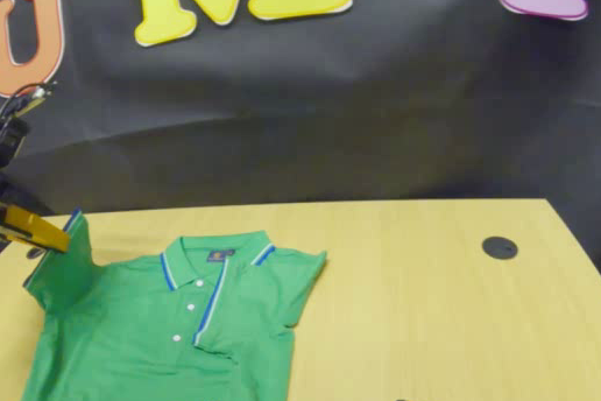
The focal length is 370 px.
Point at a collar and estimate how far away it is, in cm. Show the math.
Location: (253, 243)
Opposite edges: (163, 268), (266, 233)
Apparent size = sqrt((266 - 163)^2 + (268 - 233)^2) = 109 px
Actual size ≈ 16.7 cm
Distance from the camera = focal length * actual size / apparent size = 370 * 16.7 / 109 = 56.7 cm
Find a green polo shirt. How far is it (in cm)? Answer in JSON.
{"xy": [164, 342], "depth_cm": 41.1}
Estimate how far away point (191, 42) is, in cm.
47.7
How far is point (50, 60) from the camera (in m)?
0.498
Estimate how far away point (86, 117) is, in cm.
57.5
